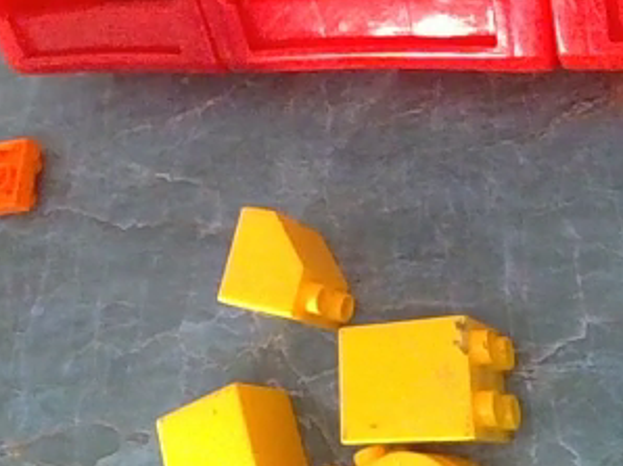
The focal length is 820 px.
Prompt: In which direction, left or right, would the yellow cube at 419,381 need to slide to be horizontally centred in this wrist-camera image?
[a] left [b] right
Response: a

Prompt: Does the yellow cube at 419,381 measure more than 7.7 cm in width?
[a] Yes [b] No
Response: b

